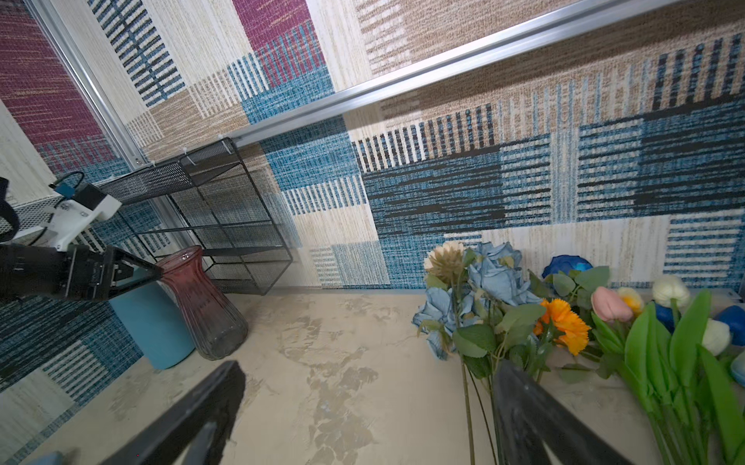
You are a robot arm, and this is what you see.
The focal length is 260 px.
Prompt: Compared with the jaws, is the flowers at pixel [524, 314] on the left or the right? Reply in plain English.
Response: Easy: right.

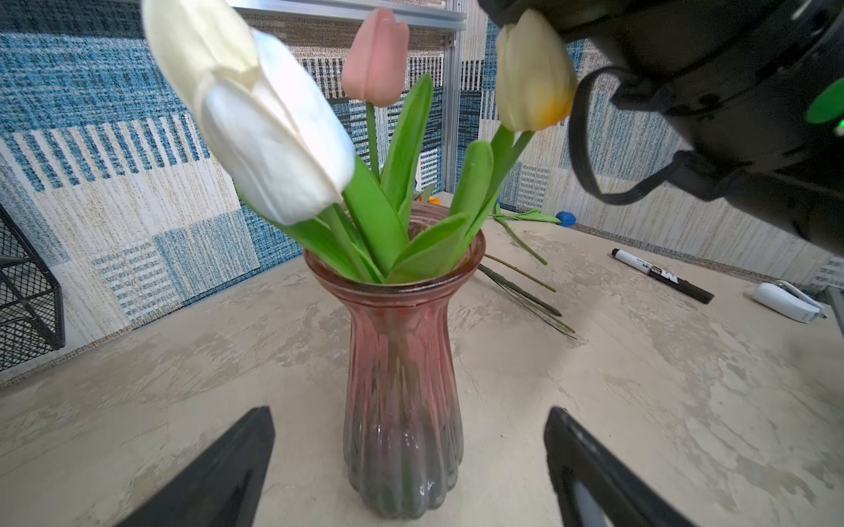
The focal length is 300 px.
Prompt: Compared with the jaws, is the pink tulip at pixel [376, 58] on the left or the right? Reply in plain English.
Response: Easy: left.

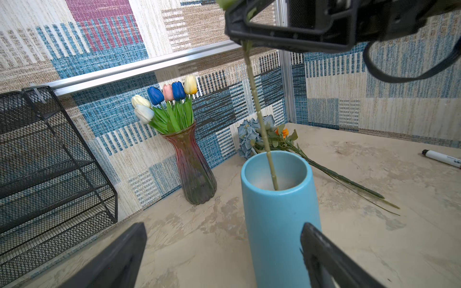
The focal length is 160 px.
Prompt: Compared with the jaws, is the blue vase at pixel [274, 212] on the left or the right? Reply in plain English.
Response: Easy: right.

